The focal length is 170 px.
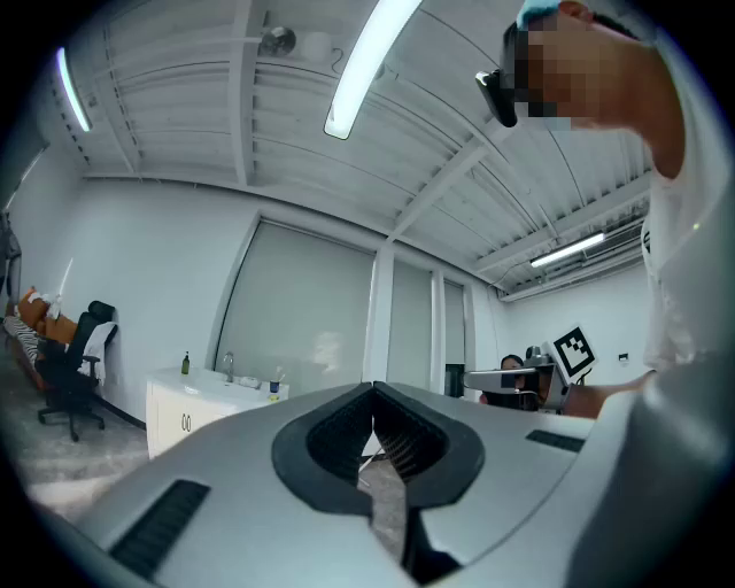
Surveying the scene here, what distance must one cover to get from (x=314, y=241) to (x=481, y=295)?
9.549ft

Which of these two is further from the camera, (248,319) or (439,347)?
(439,347)

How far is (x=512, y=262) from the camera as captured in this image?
95.68 inches

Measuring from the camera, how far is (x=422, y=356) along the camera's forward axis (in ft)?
7.070

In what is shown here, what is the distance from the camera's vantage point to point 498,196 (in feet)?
4.787

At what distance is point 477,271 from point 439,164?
6.222 feet

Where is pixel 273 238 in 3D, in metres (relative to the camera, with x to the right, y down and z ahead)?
(-1.095, -0.666, 1.807)

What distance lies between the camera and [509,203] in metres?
1.492

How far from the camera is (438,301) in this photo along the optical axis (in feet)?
7.813

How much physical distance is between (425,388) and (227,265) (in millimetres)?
2648

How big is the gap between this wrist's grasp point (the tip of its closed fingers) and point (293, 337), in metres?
1.756

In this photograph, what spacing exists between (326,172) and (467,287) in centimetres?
276.7

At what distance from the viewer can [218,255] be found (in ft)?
4.457

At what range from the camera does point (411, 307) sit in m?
2.293

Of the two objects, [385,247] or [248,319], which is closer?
[248,319]

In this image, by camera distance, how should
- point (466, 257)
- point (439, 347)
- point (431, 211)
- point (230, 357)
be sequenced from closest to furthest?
point (230, 357) → point (431, 211) → point (439, 347) → point (466, 257)

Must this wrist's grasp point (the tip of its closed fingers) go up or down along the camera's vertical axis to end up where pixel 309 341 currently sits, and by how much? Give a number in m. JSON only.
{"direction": "down", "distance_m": 0.419}

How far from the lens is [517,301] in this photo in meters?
3.009

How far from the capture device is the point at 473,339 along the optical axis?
2.473m

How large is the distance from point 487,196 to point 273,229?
2436 millimetres

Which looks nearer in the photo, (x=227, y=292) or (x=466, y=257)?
(x=227, y=292)

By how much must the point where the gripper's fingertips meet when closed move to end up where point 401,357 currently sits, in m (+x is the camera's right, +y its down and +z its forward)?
(0.391, 0.707, 1.927)

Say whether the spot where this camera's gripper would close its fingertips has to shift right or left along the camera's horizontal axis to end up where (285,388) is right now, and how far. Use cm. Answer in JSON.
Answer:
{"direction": "left", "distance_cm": 71.9}

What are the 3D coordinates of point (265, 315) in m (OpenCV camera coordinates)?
(-1.031, 0.195, 1.587)

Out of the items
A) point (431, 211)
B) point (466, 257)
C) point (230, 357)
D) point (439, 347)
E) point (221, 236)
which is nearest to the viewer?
point (230, 357)

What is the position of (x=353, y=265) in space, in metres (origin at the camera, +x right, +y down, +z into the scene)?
(-0.195, -0.375, 2.138)

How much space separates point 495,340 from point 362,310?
2540 mm
